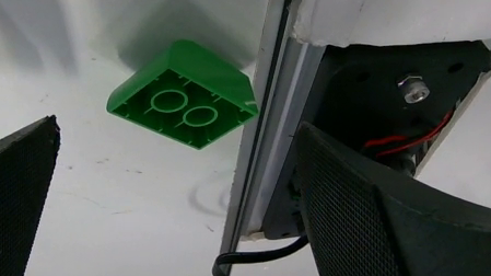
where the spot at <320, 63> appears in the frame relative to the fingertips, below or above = above
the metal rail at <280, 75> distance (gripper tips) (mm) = 59
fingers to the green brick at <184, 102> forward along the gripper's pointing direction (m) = 0.008
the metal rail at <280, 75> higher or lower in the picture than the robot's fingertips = higher
